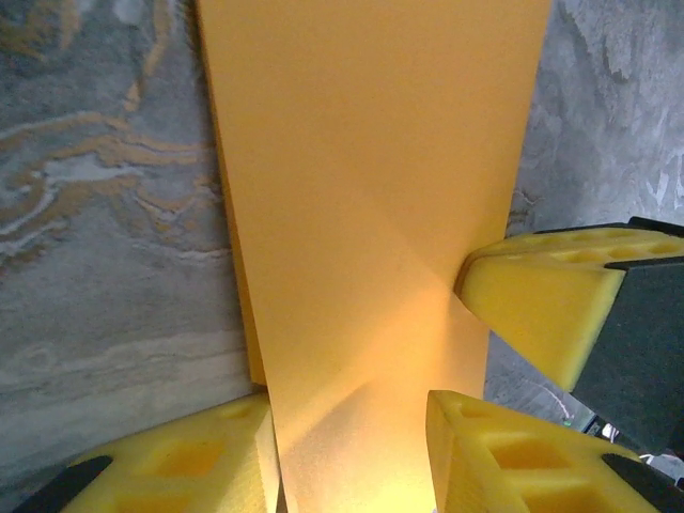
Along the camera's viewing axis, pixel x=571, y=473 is 2 inches out.
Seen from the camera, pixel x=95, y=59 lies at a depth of 2 inches.
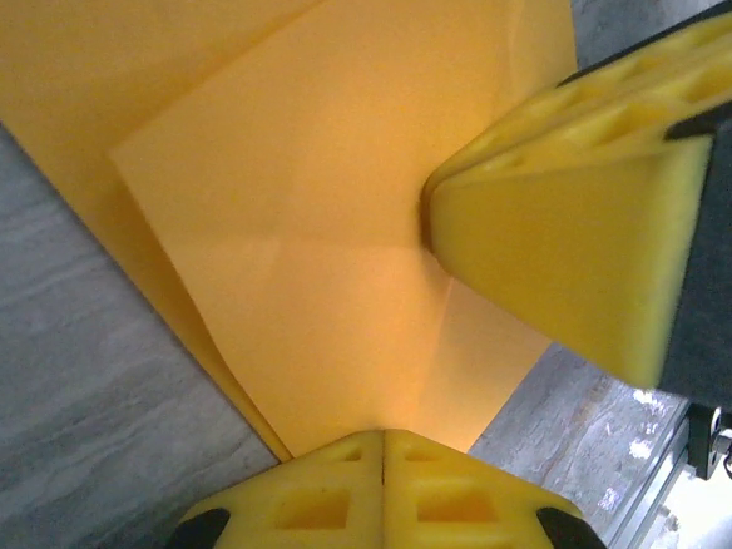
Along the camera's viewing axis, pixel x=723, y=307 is 2 inches out.
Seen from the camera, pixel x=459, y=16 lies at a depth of 3 inches.
